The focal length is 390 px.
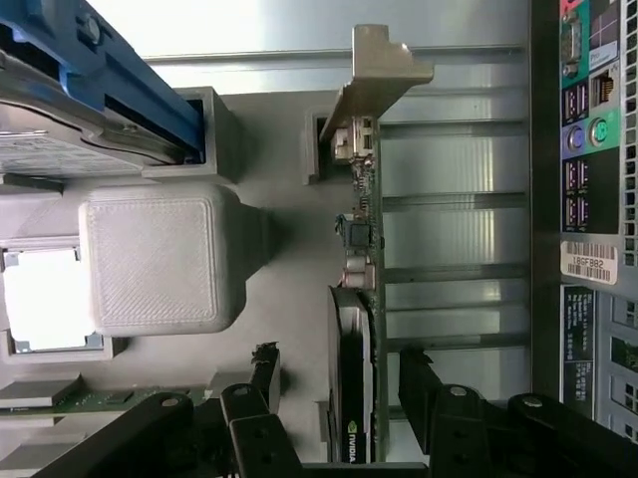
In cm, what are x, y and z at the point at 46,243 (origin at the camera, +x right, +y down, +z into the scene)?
(-13.8, 0.0, 19.7)

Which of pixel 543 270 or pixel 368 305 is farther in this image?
pixel 543 270

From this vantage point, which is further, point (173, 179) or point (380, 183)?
point (173, 179)

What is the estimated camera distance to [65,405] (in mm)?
193

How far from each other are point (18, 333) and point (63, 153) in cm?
11.7

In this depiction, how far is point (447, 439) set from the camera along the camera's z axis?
0.263ft

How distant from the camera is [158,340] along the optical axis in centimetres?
21.3

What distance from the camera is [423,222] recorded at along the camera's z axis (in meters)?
0.216

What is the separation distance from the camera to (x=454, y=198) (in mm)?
215

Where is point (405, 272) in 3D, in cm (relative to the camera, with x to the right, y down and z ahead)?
(4.8, 1.6, 21.8)

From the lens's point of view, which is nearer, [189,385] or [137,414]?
[137,414]

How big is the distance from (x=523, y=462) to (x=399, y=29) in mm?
204

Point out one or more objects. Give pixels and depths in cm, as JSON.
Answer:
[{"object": "gpu", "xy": [358, 330], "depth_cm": 13.9}, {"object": "pale metal bracket", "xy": [384, 75], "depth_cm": 9.0}]

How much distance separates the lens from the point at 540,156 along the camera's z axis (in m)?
0.198

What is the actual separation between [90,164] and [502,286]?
21.3 centimetres

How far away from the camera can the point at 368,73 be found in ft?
0.294

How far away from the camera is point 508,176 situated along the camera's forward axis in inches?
8.39

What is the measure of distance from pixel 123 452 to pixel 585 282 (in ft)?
0.653
